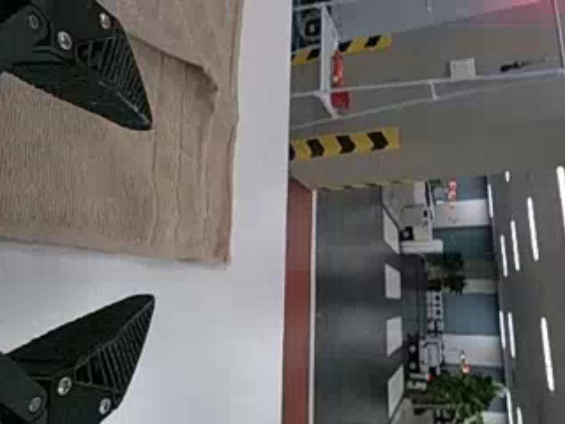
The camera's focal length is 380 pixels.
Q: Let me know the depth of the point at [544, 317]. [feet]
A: 23.1 ft
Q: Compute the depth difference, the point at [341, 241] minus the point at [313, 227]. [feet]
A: 2.8 ft
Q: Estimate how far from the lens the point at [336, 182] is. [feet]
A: 9.4 ft
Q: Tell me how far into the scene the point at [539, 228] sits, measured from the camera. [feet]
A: 23.2 ft
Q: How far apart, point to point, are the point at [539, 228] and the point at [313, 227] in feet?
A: 19.8 ft
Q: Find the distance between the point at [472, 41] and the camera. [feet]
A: 6.7 ft
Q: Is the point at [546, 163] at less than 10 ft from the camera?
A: Yes
